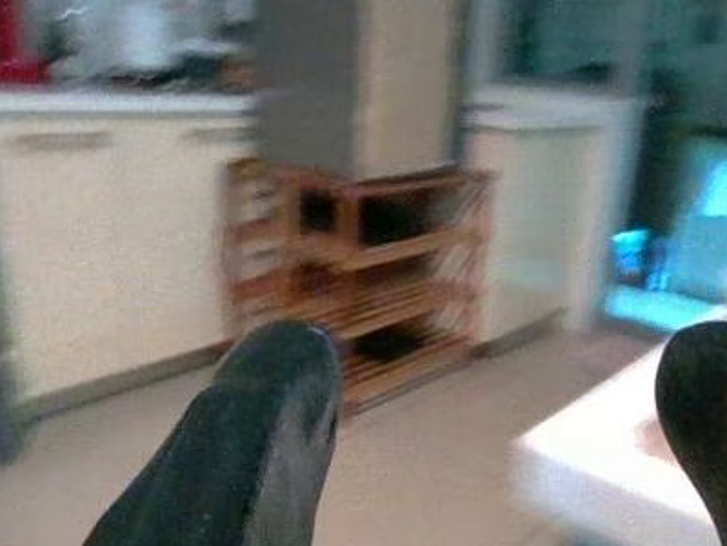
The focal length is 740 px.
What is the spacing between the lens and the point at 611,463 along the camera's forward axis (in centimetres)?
32.0

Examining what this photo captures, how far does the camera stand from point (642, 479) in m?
0.307

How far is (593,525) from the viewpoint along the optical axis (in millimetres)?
308

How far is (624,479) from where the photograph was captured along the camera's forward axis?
0.308 metres

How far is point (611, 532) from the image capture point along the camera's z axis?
304 millimetres

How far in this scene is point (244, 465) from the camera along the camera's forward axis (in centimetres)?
6.8

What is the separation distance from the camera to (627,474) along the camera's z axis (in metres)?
0.312

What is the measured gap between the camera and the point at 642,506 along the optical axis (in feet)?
0.982
